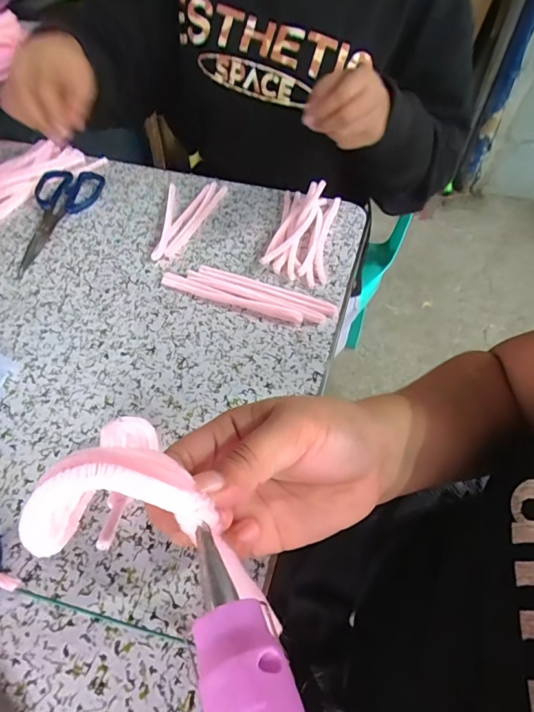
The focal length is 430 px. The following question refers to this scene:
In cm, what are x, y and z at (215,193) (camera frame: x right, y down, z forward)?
(-6.2, -19.6, 52.2)

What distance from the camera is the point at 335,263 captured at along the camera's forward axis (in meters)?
0.451

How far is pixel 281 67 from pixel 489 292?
1162 millimetres

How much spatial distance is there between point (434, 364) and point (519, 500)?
108.0 centimetres

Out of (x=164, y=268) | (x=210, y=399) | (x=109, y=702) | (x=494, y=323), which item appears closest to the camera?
(x=109, y=702)

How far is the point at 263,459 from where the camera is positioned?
6.24 inches

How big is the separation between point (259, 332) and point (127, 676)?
26.0cm

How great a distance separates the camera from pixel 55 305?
405 mm

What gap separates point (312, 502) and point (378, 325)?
3.790 ft

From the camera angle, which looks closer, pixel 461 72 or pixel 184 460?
pixel 184 460

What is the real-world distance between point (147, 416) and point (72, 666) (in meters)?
0.159

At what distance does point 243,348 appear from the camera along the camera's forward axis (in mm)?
378

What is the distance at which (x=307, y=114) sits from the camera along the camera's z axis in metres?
0.374

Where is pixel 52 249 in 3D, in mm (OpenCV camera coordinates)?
(-227, -112, 456)

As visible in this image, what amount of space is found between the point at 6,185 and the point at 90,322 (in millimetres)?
250

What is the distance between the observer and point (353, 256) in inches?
17.99

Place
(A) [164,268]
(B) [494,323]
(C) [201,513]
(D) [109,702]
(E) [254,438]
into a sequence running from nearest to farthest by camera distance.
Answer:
1. (C) [201,513]
2. (E) [254,438]
3. (D) [109,702]
4. (A) [164,268]
5. (B) [494,323]

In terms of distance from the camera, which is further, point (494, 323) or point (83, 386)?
point (494, 323)

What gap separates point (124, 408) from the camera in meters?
0.338

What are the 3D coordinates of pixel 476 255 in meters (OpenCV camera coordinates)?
(0.727, -0.347, 1.489)

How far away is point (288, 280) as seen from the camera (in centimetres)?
42.9

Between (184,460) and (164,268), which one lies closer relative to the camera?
(184,460)

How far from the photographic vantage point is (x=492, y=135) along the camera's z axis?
1542 millimetres
